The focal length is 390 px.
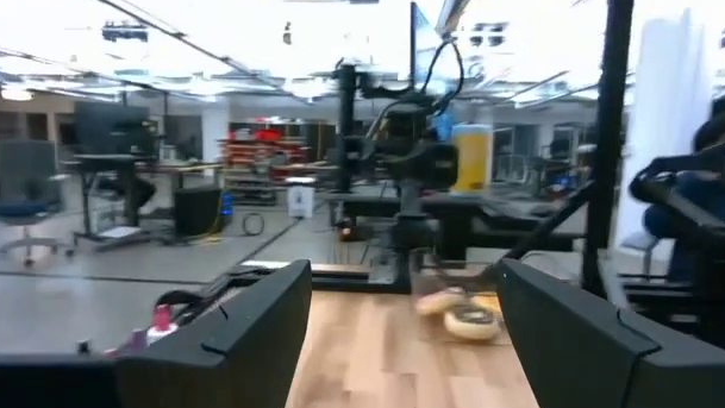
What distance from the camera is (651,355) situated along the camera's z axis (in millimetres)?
57

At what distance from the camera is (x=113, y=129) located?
3.84 metres

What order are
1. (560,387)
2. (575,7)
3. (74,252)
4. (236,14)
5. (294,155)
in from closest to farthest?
(560,387) < (74,252) < (575,7) < (236,14) < (294,155)

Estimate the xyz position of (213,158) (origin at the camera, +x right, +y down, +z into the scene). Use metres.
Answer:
(-2.069, -0.629, 5.420)

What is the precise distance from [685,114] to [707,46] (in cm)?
60.2

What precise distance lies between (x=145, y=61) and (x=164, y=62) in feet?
0.78

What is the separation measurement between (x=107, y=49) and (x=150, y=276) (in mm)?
3420

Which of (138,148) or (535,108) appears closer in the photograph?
(138,148)

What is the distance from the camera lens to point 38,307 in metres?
2.65

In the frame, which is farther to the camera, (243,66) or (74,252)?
(243,66)

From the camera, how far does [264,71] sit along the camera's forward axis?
5.21 meters

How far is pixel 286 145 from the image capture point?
5.52 m

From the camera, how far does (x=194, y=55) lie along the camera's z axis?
514.6 centimetres

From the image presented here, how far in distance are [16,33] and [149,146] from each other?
7.766 feet

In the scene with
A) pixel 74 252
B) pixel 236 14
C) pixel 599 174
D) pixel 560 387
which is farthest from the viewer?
pixel 236 14

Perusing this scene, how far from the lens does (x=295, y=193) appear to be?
222.76 inches

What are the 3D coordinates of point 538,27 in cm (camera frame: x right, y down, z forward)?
(207.2, -207.2, 446.2)

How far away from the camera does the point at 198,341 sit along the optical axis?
6.2 cm

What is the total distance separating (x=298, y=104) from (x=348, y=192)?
449.0 centimetres

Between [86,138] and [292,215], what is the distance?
2.71 metres

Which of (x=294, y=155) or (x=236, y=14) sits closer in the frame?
(x=236, y=14)

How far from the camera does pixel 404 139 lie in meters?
0.61

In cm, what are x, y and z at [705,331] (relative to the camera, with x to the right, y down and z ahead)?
(65.8, 24.5, 71.6)
